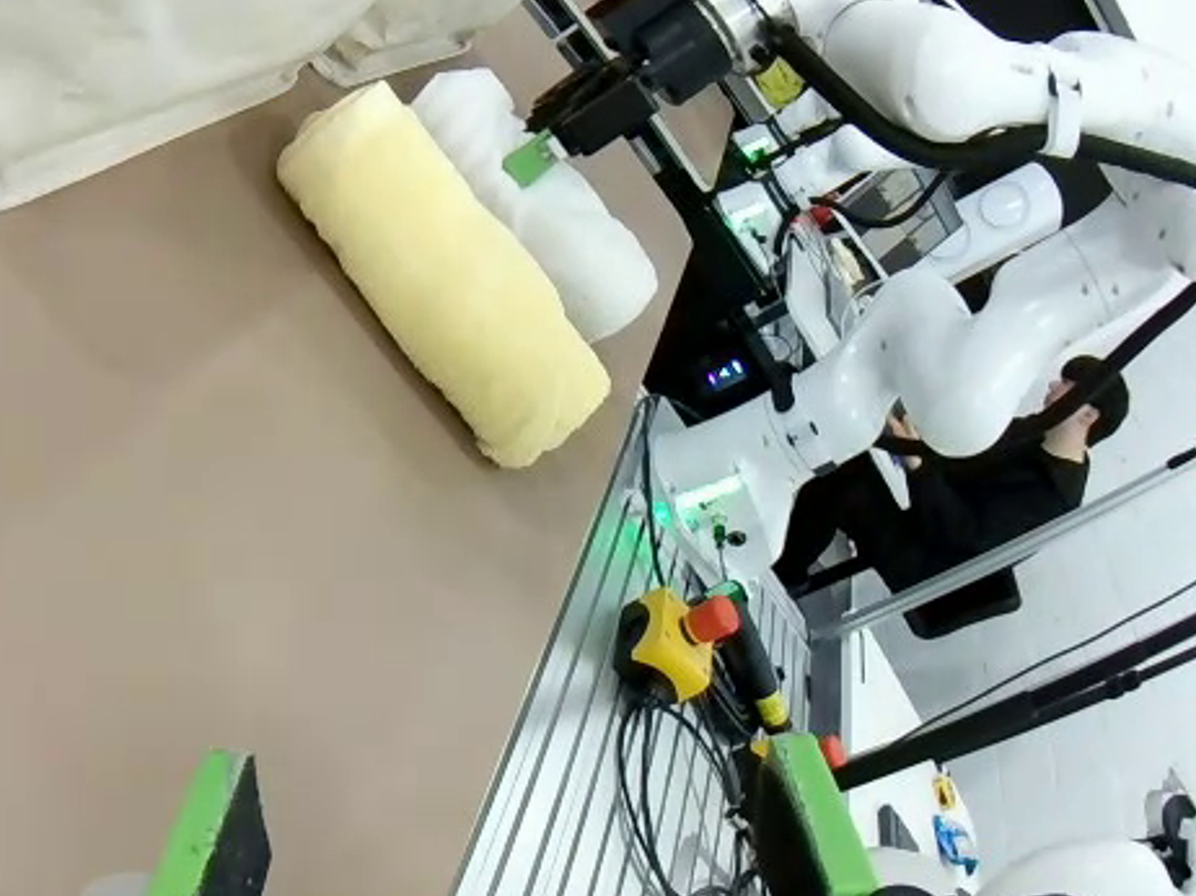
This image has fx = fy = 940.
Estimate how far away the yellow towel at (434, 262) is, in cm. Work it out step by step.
True size ≈ 20.8 cm
Edges: (318, 114), (567, 432)
Apparent size = √((567 - 318)² + (432 - 114)²) = 404 px
Distance from the camera = focal length × true size / apparent size = 940 × 20.8 / 404 = 48.4 cm
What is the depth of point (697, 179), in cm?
194.9
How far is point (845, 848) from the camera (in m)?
0.113
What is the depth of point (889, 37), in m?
0.495
